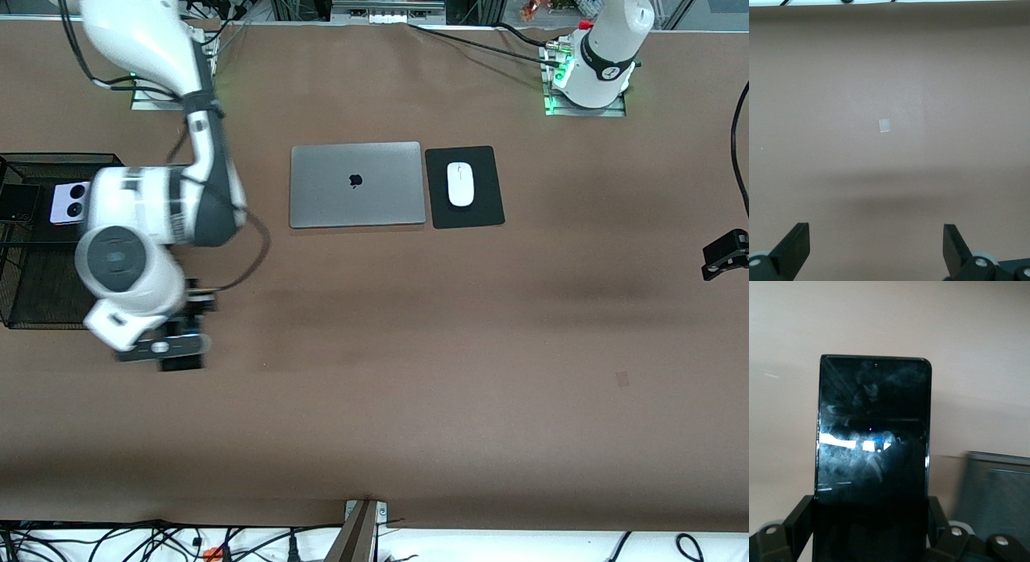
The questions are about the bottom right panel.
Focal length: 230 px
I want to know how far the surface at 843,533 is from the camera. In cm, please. 15.3 cm
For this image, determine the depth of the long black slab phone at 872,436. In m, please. 0.155 m
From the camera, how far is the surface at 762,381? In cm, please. 29.6 cm
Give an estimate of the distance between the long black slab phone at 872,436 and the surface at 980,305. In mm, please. 285 mm
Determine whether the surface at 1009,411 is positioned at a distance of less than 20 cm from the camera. nope
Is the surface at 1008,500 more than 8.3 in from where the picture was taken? yep
